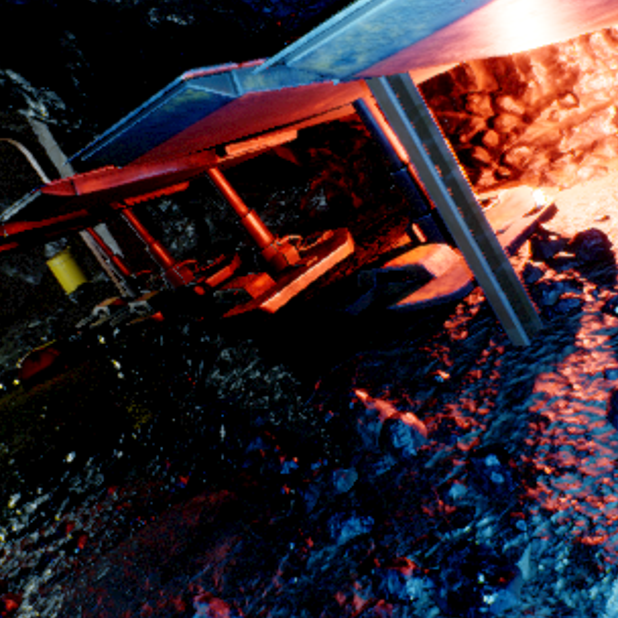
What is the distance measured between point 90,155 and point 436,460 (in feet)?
10.00

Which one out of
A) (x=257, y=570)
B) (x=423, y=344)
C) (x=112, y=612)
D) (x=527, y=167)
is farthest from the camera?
(x=527, y=167)

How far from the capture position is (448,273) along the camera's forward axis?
506cm

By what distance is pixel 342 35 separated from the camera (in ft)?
7.82

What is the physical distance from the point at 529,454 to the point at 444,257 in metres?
2.40

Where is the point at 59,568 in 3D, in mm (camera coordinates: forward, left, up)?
(4478, 1648, -1689)

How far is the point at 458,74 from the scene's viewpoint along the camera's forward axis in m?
7.05

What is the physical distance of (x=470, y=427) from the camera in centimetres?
348

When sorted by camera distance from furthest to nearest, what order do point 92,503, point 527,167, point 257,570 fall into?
point 527,167
point 92,503
point 257,570

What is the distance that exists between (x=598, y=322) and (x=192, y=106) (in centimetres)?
260

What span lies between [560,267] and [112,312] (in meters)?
8.46

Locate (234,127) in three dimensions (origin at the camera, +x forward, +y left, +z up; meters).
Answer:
(4.58, 0.53, 1.33)

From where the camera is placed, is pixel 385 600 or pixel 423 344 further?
pixel 423 344

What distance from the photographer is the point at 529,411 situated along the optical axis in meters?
3.33

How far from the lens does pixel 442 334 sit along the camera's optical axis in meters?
4.43

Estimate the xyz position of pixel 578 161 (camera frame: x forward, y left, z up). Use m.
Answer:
(6.38, -2.68, 1.49)

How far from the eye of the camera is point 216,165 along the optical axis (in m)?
7.18

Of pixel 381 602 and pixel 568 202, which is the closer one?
pixel 381 602

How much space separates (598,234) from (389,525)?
7.99 ft

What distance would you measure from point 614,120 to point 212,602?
216 inches

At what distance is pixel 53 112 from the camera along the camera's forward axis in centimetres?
630

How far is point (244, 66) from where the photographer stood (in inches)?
139

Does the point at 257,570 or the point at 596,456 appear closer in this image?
the point at 596,456
